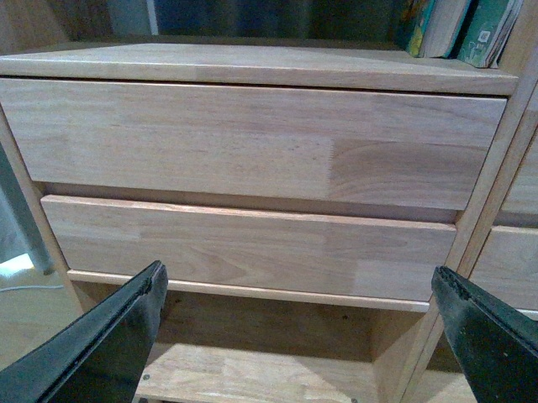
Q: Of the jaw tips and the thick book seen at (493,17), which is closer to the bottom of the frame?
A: the jaw tips
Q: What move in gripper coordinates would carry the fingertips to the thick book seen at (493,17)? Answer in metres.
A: 0.224 metres to the right, 0.066 metres up, 0.315 metres forward
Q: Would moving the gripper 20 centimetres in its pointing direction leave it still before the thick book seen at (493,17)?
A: yep
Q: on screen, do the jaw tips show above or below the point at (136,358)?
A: above
